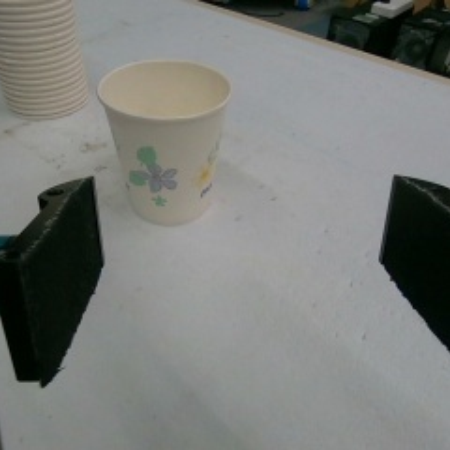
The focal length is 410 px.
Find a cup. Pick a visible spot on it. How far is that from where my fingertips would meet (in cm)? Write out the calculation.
Where the fingertips would meet: at (241, 248), depth ~ 11.2 cm
Cup: at (164, 98), depth ~ 25.3 cm
Ahead = object depth - fingertip depth = 25.3 - 11.2 = 14.1 cm
Right of the fingertips ~ -3.7 cm
Down from the fingertips ~ -8.5 cm
Distance = sqrt(ahead**2 + right**2 + down**2) = sqrt(14.1**2 + (-3.7)**2 + (-8.5)**2) = 16.9 cm
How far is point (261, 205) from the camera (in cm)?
27.5
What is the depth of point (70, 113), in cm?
35.5
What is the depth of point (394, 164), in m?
0.32
